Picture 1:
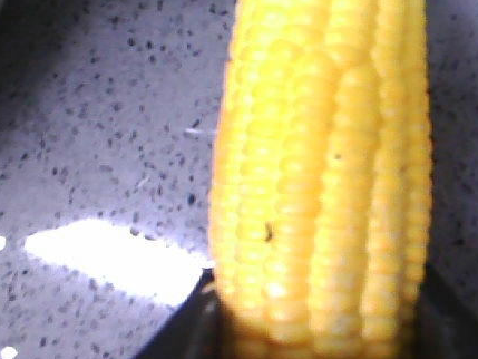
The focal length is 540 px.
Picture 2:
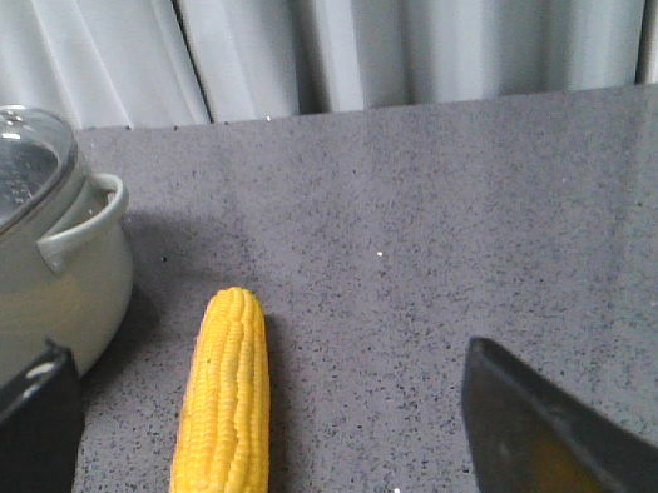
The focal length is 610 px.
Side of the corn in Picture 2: left.
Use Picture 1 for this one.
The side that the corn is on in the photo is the right.
